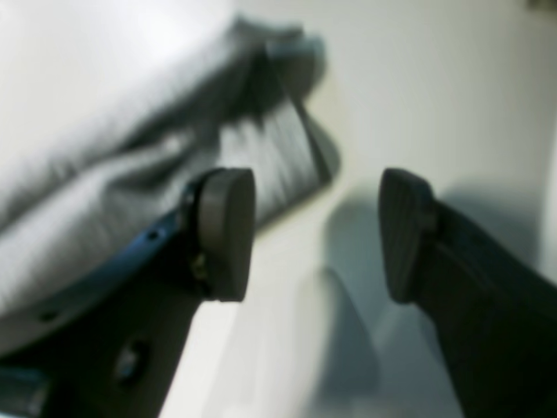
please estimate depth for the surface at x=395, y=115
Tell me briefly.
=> The camera is separated from the surface at x=395, y=115 by 0.165 m.
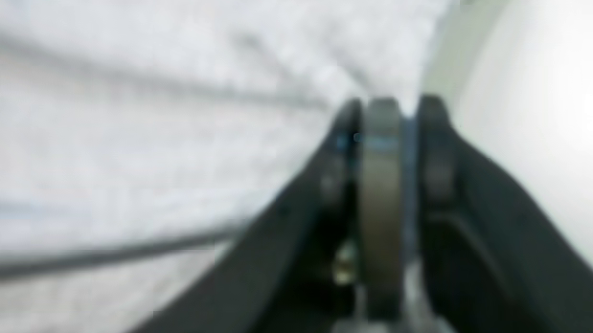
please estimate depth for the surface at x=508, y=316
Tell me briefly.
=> The camera is separated from the surface at x=508, y=316 by 0.066 m.
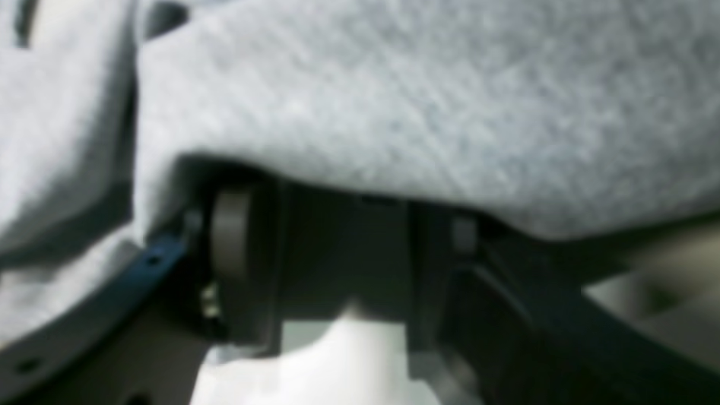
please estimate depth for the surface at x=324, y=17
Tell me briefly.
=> The camera is separated from the surface at x=324, y=17 by 0.075 m.
